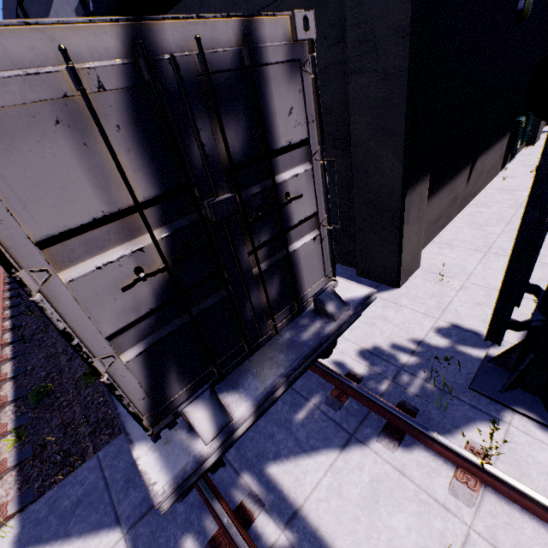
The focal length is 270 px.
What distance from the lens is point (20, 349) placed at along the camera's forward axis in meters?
6.29

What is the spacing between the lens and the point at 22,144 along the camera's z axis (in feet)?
4.30

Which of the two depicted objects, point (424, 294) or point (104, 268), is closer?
point (104, 268)

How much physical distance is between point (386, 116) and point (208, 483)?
5.42m

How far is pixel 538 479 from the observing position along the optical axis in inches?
107

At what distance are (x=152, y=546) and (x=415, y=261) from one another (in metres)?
5.92

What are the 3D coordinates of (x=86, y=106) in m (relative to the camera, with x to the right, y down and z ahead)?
(-0.95, -0.85, 1.39)

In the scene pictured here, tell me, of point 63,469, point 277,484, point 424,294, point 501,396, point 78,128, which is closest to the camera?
point 78,128

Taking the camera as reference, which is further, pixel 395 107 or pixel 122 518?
pixel 395 107

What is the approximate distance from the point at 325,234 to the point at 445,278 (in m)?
3.69

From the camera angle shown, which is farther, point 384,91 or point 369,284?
point 369,284

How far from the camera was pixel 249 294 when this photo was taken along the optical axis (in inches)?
102

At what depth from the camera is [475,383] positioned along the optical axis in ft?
11.7

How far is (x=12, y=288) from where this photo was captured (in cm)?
923

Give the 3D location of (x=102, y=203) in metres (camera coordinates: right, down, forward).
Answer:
(-1.00, -0.41, 1.60)

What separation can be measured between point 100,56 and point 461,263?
6.55 m

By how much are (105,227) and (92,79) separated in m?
0.77

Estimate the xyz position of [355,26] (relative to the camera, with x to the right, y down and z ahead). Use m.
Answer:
(1.12, -3.38, 3.75)

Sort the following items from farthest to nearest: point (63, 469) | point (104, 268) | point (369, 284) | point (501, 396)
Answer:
point (369, 284) > point (63, 469) > point (501, 396) > point (104, 268)

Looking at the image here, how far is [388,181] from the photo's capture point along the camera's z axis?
177 inches

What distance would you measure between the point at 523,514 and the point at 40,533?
16.8 feet

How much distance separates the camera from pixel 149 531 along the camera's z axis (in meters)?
3.00

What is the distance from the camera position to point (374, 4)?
3482mm
